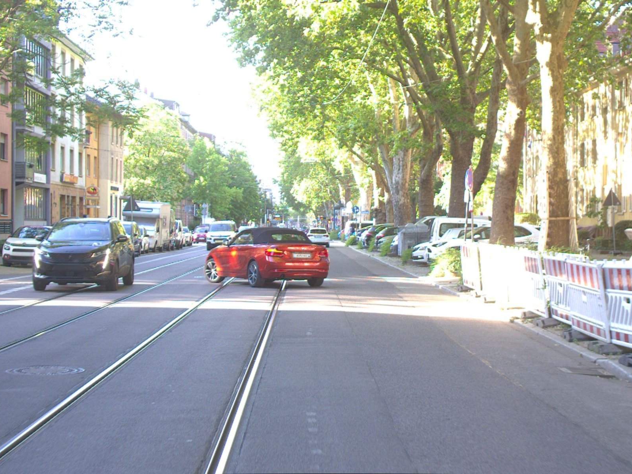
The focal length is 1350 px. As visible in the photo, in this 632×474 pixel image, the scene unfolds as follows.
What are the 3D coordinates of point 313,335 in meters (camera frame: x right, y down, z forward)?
(-0.04, 1.33, 18.33)

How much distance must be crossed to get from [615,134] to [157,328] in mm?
63702

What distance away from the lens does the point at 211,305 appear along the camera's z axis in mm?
24552

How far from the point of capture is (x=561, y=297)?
66.9ft

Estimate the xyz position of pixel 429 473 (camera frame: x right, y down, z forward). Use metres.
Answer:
(0.69, 1.43, 8.26)

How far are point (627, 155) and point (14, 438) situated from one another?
70637 millimetres

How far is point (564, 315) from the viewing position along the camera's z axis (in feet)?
66.5

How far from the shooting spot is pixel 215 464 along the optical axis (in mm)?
8593

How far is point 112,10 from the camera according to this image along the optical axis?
180 feet

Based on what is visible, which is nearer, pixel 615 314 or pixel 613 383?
pixel 613 383

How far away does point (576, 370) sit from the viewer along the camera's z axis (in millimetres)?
15147

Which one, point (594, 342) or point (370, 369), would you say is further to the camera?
point (594, 342)

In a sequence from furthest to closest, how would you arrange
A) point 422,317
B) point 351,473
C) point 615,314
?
point 422,317
point 615,314
point 351,473

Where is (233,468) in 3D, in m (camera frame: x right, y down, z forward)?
(-0.51, 1.42, 8.38)

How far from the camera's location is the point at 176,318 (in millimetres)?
21038

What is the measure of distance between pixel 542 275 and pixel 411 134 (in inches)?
2219

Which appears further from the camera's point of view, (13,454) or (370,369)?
(370,369)

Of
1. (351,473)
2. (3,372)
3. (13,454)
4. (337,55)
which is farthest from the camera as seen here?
(337,55)

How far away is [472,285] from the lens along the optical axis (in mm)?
31270

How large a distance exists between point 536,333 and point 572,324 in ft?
1.94

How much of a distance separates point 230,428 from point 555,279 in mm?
11278

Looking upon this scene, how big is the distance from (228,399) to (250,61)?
53.1 meters

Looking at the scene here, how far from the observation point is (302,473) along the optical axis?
824cm
